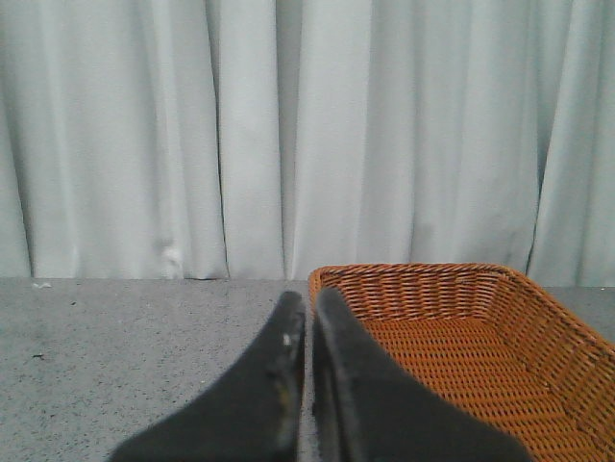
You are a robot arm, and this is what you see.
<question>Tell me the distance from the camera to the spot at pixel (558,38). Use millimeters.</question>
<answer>606 millimeters.</answer>
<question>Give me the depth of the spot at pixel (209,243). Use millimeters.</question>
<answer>654 millimeters.</answer>
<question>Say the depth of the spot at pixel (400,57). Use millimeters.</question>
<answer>607 millimeters.</answer>
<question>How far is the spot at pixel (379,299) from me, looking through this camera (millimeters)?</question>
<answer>543 millimeters.</answer>
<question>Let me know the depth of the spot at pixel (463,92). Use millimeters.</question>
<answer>616 millimeters.</answer>
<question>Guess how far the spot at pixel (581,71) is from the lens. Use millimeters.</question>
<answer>597 millimeters.</answer>
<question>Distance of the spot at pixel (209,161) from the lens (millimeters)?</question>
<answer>620 millimeters.</answer>
